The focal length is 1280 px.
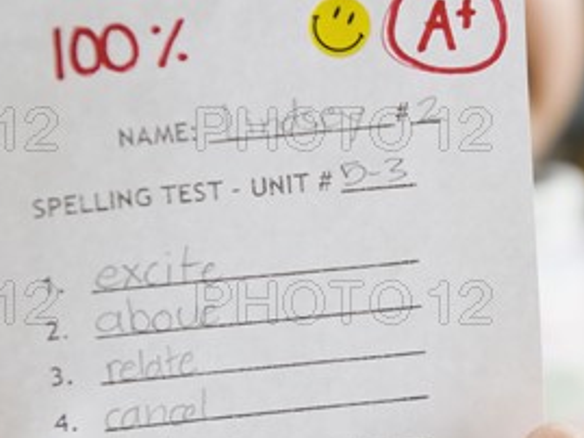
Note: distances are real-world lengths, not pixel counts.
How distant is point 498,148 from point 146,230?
90 millimetres

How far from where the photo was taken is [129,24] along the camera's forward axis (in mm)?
316

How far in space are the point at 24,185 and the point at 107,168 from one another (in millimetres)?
20

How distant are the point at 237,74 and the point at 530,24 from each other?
0.22m

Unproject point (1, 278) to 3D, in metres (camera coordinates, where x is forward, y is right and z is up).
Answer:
(0.32, -0.07, -0.01)

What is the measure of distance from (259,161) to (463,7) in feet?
0.21

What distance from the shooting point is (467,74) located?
1.05 feet

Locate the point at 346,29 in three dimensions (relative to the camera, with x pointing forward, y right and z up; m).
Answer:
(0.32, 0.01, 0.05)

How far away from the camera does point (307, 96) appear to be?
320 mm

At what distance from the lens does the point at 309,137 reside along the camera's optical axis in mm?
321

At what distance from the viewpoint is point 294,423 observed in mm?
326

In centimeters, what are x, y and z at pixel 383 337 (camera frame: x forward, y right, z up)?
(32, 2, -3)

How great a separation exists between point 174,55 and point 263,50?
0.02m

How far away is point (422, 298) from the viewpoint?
0.32m

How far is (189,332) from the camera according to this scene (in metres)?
0.32

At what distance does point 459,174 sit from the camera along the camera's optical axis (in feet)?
1.05

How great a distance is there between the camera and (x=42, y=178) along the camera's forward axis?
1.05 ft

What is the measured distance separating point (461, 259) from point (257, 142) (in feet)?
0.19
